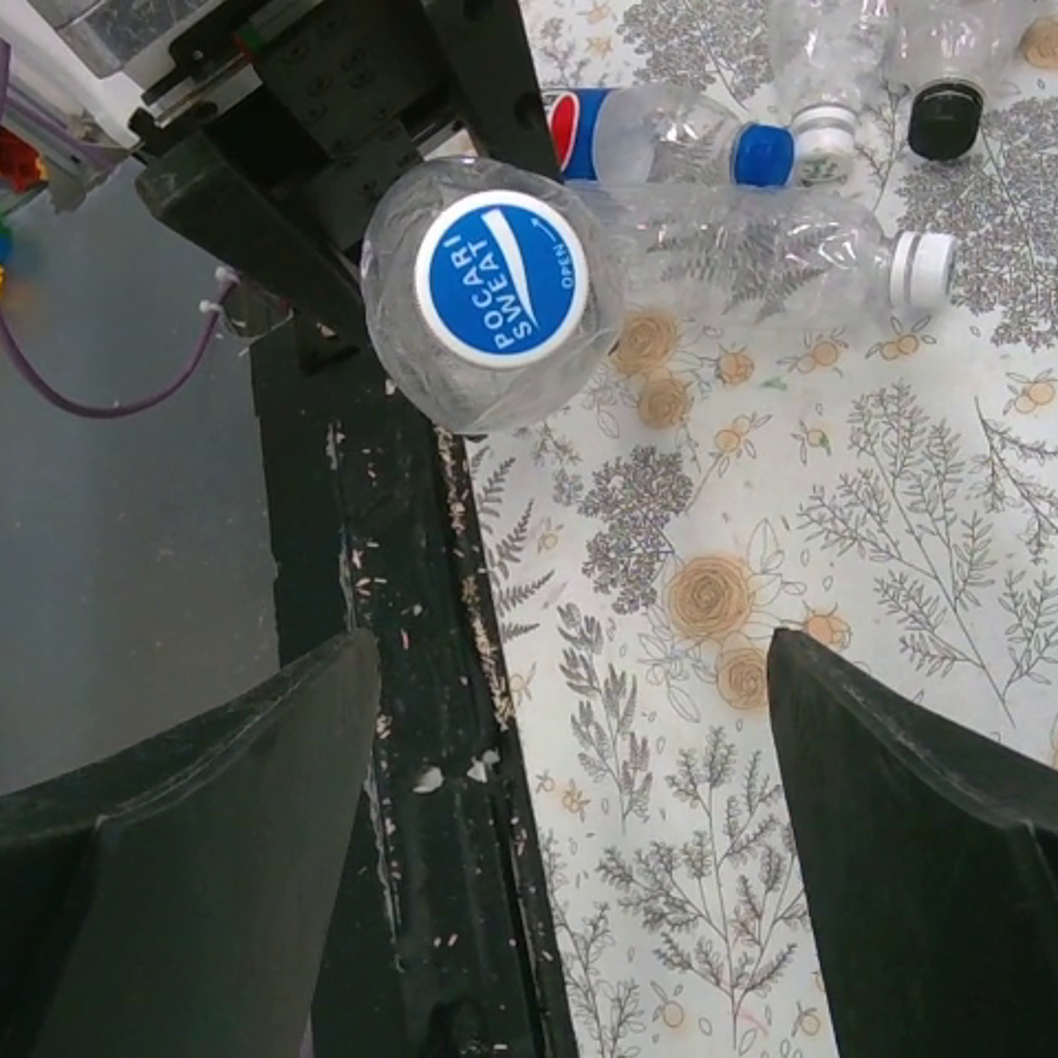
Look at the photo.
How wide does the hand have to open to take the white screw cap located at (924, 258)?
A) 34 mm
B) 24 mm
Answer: B) 24 mm
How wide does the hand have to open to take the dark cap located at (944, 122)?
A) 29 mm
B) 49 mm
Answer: A) 29 mm
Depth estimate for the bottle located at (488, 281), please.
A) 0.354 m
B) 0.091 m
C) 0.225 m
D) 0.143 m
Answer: D) 0.143 m
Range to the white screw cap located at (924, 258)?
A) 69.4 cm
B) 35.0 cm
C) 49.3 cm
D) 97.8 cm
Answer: B) 35.0 cm
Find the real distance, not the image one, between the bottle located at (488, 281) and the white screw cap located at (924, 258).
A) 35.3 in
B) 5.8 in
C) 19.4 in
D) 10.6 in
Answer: D) 10.6 in
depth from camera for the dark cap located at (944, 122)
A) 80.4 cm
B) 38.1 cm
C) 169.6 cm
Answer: B) 38.1 cm
